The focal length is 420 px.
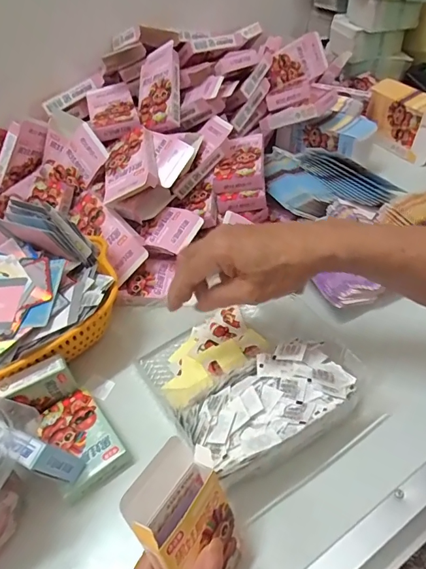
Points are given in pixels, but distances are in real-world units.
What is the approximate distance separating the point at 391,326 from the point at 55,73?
0.610 metres

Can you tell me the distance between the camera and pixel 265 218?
24.22 inches

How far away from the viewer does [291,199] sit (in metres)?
0.592

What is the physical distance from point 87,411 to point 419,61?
0.990m

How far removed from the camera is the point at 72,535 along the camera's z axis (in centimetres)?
37.7

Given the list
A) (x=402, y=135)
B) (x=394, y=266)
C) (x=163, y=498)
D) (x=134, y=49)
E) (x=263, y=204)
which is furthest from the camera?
(x=402, y=135)

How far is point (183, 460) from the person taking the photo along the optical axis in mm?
304

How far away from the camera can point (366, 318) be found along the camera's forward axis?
502 mm

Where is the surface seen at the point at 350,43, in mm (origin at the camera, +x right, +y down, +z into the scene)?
(258, -451, 789)

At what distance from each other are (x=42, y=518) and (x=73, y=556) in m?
0.044

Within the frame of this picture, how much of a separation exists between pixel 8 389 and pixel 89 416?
0.080 metres

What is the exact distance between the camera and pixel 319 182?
62.1cm

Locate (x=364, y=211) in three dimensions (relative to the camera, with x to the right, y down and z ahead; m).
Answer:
(0.214, -0.103, 0.596)

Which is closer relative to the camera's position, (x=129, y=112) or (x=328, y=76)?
(x=129, y=112)

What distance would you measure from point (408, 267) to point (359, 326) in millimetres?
184

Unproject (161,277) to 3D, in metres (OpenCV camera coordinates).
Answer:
(-0.067, -0.009, 0.546)

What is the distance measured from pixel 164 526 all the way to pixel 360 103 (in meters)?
0.705

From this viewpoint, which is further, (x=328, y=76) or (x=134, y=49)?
(x=328, y=76)

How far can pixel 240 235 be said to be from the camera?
350 mm

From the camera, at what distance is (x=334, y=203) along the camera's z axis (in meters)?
0.596

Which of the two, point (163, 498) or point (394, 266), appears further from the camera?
point (394, 266)

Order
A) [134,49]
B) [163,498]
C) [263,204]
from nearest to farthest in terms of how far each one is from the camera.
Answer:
[163,498]
[263,204]
[134,49]

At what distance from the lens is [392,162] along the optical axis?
742mm
